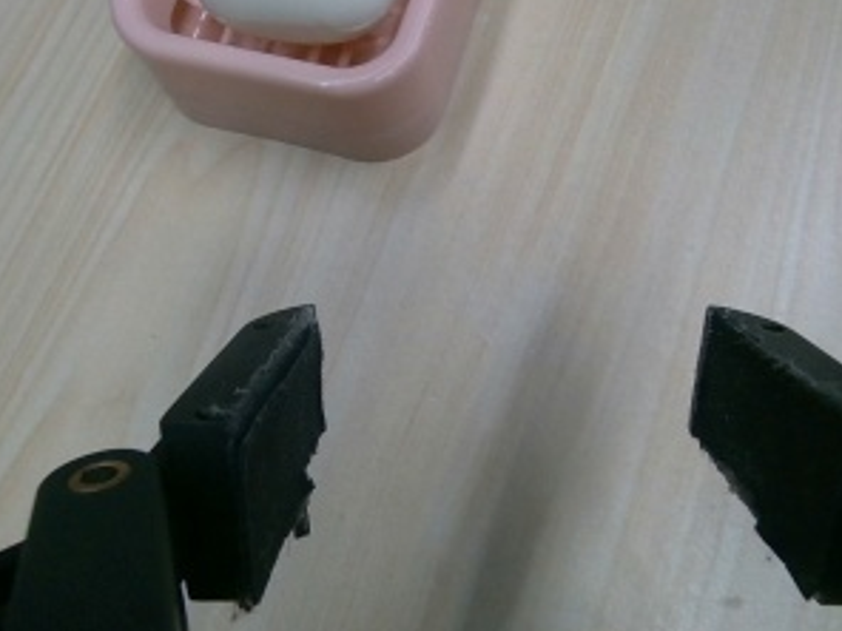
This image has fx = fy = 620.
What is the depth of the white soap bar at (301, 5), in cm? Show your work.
Physical size ≈ 4.5 cm
Edges: (203, 5), (391, 5)
Size in the image = 391 - 203 = 188 px
Depth = focal length × physical size / size in the image = 620 × 4.5 / 188 = 14.8 cm
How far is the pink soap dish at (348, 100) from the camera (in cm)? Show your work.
Physical size ≈ 7.9 cm
Edges: (152, 65), (456, 65)
Size in the image = 456 - 152 = 304 px
Depth = focal length × physical size / size in the image = 620 × 7.9 / 304 = 16.1 cm
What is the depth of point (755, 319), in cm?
9.3
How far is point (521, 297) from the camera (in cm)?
16.5
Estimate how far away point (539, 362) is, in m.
0.161
